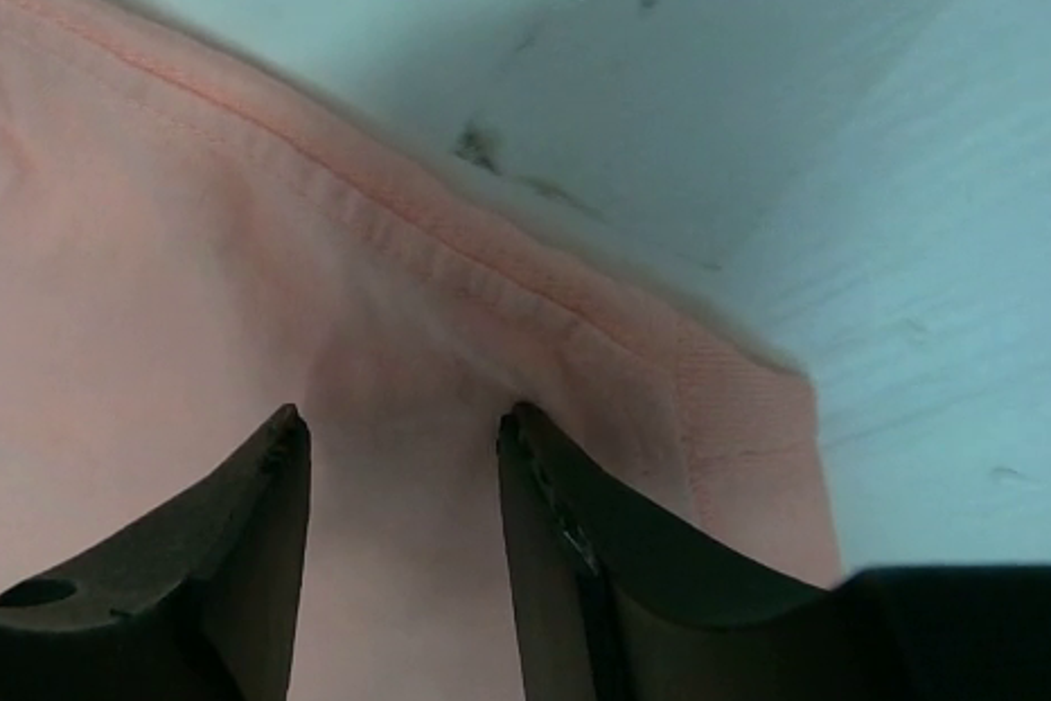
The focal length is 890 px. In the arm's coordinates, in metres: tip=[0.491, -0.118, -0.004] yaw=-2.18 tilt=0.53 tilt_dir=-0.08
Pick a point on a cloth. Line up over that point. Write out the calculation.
Cloth: pixel (10, 237)
Going straight down, the gripper lands at: (413, 403)
Offset right in the image ≈ -0.078 m
Offset up in the image ≈ 0.023 m
Image right, in the arm's axes = (cos(yaw), sin(yaw)) = (cos(-2.18), sin(-2.18)) = (-0.572, -0.820)
Image up, in the arm's axes = (-sin(yaw), cos(yaw)) = (0.820, -0.572)
Move = offset right × image right + offset up × image up = -0.078 × (-0.572, -0.820) + 0.023 × (0.820, -0.572) = (0.063, 0.051) m
Goal = tip + move = (0.491, -0.118) + (0.063, 0.051) = (0.554, -0.067) m
Length of the move = √(0.063² + 0.051²) = 0.081 m
Lined up already (within 0.02 m)? 0.081 ≥ 0.02, so no
